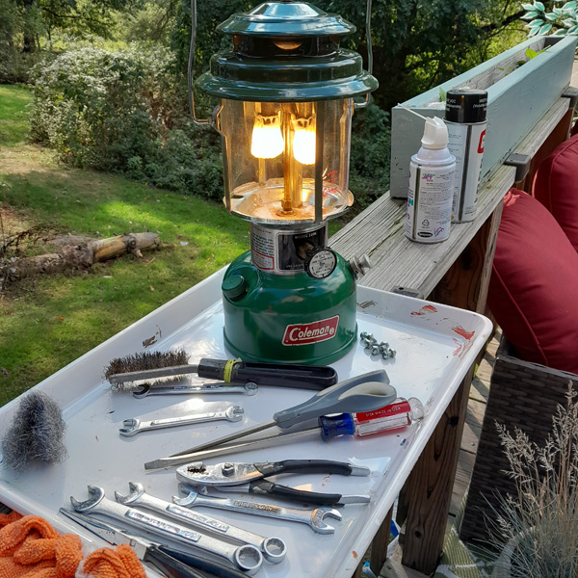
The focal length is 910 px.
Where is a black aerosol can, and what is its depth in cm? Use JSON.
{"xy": [466, 146], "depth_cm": 118.4}
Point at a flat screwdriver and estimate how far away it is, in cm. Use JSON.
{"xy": [323, 429], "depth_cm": 84.3}
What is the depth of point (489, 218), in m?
1.293
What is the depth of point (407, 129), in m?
1.250
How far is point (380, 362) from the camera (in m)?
0.962
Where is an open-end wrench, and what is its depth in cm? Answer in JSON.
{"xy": [170, 530], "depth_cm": 74.6}
